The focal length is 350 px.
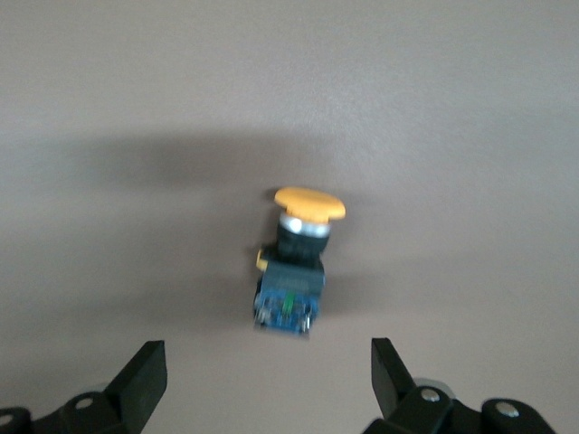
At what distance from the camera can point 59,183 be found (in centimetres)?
19.7

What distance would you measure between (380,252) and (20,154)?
0.705ft

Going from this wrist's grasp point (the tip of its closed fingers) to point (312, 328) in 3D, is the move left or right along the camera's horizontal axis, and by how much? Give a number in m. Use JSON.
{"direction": "right", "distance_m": 0.024}

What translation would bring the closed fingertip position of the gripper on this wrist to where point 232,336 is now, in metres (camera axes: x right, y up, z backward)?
(-0.027, -0.016, -0.059)

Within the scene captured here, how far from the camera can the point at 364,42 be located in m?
0.191

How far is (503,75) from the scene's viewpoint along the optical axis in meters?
0.199

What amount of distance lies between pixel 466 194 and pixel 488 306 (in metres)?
0.078

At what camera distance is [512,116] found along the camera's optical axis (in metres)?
0.204

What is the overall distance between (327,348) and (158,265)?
11.9cm

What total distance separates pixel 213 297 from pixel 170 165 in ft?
0.274

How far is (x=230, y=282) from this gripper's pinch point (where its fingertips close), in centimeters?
6.2

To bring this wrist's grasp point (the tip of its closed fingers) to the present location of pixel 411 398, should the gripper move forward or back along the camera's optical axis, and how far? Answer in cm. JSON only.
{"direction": "back", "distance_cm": 6.0}

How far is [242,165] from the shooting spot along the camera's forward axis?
0.201 meters

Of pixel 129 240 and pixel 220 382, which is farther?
pixel 220 382

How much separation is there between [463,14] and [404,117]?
0.063 meters

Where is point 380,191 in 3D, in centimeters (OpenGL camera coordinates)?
(5.3, 1.6, -20.9)

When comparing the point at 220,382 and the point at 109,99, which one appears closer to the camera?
the point at 109,99

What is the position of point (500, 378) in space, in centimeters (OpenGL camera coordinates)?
(14.5, -11.1, -24.1)

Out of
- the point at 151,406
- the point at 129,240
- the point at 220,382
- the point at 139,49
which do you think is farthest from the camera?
the point at 220,382

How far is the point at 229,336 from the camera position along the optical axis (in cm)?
22.2

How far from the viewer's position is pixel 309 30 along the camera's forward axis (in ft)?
0.619

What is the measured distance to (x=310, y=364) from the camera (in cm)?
23.0

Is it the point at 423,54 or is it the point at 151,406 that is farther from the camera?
the point at 423,54

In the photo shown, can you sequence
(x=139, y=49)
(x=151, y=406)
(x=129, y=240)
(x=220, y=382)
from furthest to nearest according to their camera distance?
(x=220, y=382)
(x=129, y=240)
(x=139, y=49)
(x=151, y=406)

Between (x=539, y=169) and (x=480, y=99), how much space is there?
58 mm

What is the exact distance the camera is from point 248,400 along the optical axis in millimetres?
232

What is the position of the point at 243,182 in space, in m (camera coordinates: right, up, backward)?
(-0.028, 0.021, -0.203)
